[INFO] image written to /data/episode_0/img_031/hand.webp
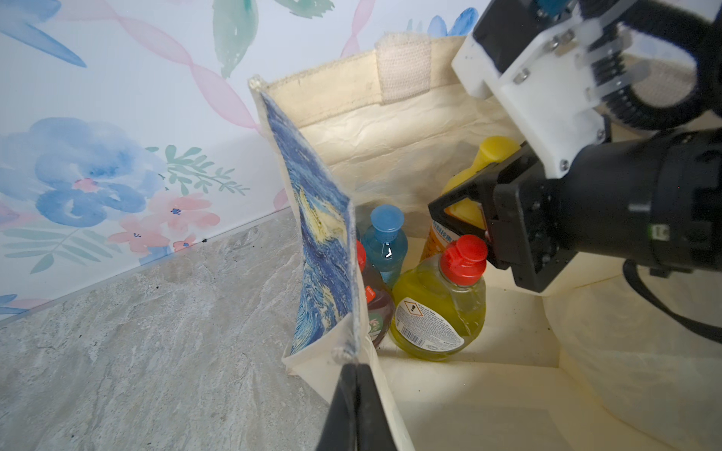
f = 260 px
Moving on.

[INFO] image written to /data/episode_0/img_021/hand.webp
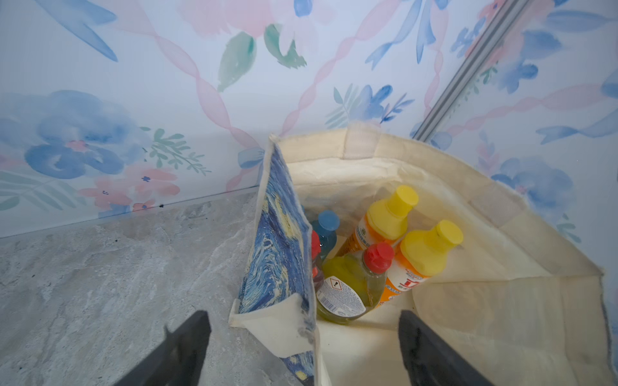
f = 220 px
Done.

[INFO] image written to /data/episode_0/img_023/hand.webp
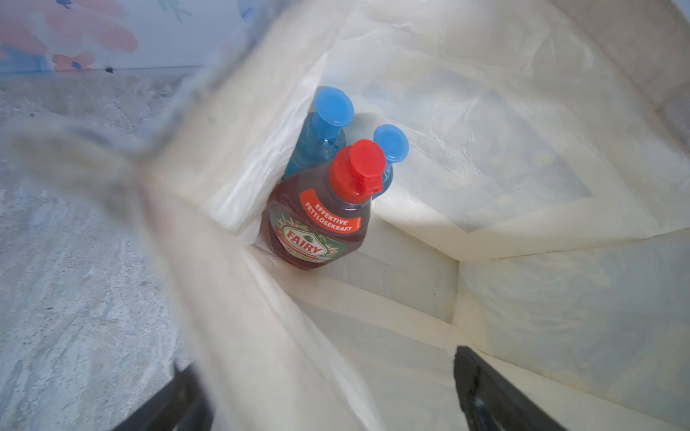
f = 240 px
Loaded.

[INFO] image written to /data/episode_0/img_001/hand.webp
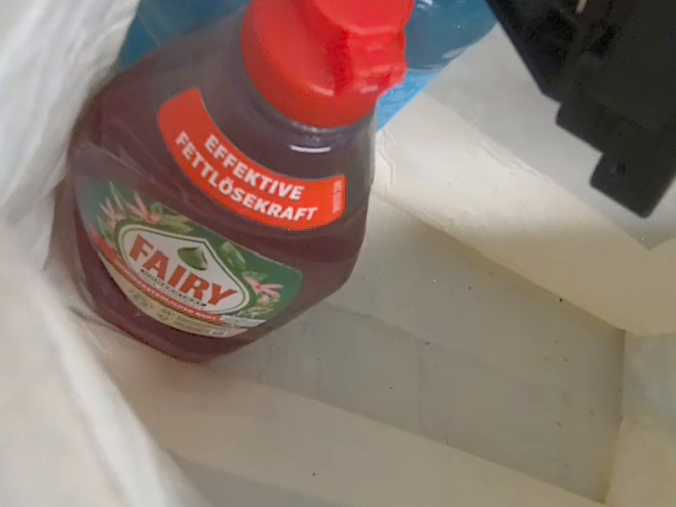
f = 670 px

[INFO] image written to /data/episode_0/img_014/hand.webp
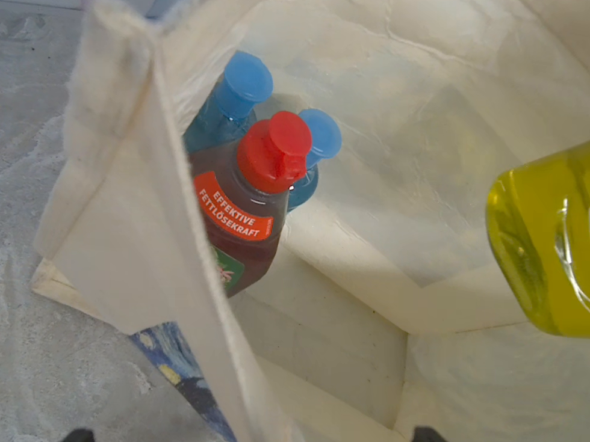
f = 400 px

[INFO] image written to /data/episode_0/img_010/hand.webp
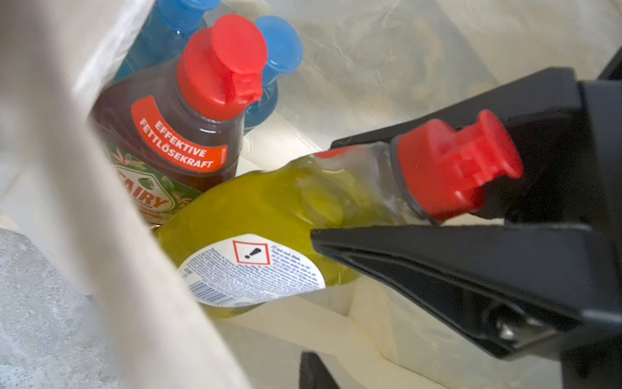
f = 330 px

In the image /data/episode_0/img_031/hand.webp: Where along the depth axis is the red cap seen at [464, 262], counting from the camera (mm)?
176

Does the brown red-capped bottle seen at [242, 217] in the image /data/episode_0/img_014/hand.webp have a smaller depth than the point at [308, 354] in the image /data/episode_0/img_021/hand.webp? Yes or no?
Yes

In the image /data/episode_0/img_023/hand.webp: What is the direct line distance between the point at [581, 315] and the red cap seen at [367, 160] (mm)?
258

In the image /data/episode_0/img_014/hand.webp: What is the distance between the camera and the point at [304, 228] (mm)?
385

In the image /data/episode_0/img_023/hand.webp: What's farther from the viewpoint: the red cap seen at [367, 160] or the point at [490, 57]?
point at [490, 57]

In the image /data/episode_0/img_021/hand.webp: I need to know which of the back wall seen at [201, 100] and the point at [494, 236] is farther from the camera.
back wall seen at [201, 100]

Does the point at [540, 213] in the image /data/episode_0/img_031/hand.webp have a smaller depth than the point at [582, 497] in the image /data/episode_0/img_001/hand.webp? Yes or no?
Yes

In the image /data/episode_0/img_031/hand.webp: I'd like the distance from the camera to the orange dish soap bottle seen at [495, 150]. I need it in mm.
182

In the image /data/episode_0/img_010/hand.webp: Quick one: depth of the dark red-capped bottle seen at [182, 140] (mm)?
128

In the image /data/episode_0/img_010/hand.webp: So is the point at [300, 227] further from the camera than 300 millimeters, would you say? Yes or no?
No

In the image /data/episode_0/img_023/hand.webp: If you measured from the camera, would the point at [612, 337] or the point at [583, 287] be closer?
point at [612, 337]

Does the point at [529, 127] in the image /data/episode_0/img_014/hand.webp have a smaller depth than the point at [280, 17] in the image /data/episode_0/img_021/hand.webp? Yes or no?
Yes

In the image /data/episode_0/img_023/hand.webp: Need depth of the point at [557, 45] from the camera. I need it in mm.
166

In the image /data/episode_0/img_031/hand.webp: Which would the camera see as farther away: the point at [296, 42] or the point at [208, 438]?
point at [296, 42]

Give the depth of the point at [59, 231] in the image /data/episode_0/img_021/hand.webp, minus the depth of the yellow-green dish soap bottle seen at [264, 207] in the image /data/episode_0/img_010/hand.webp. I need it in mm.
227

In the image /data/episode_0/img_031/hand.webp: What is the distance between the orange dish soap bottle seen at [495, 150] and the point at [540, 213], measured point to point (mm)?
57

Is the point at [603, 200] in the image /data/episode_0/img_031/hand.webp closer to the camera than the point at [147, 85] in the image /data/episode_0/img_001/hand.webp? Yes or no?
Yes

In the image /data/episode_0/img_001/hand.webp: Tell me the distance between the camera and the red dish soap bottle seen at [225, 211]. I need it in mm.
157

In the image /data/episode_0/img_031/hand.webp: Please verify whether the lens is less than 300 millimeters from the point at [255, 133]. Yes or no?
No

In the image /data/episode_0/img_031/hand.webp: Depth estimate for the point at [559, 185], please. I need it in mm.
139

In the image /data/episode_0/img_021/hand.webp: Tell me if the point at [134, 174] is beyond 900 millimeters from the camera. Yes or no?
No

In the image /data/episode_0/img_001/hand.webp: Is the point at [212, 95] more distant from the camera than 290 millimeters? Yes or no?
No

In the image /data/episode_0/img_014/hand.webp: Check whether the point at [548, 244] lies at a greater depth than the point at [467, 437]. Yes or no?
No

